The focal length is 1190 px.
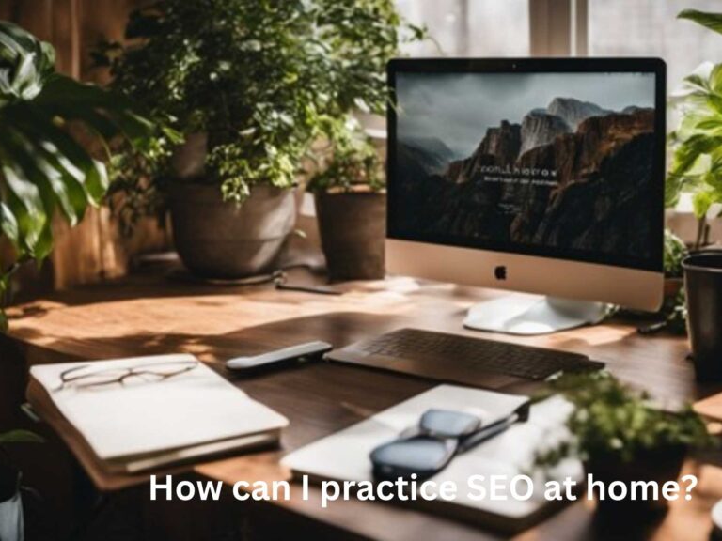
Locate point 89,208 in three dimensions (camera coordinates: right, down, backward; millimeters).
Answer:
(-593, -135, -2628)

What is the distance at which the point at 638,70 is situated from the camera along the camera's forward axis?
180 centimetres

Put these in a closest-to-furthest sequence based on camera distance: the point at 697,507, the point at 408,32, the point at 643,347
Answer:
the point at 697,507 < the point at 643,347 < the point at 408,32

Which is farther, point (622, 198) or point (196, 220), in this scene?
point (196, 220)

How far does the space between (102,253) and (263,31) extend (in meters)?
0.64

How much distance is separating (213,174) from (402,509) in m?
1.34

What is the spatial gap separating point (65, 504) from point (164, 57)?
903mm

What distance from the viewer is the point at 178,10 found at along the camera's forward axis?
2393 mm

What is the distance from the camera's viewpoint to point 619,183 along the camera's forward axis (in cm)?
184

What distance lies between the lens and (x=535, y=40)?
2.44m

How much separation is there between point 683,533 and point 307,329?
1.00 m

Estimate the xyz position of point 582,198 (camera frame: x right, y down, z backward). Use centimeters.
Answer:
(35, -12, -189)

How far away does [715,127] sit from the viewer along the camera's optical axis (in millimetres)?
1771

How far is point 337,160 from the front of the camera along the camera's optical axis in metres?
2.53

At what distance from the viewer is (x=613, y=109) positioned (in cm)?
184

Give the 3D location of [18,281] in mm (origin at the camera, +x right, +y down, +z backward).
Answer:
(-709, 22, -2494)

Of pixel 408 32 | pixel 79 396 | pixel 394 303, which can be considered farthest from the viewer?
pixel 408 32

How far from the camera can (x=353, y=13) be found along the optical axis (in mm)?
2418

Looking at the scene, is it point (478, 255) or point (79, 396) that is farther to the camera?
point (478, 255)

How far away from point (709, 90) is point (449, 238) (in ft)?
1.69

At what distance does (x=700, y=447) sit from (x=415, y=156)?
1030 millimetres

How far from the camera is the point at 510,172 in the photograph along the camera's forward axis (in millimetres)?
1991

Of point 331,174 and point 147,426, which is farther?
point 331,174
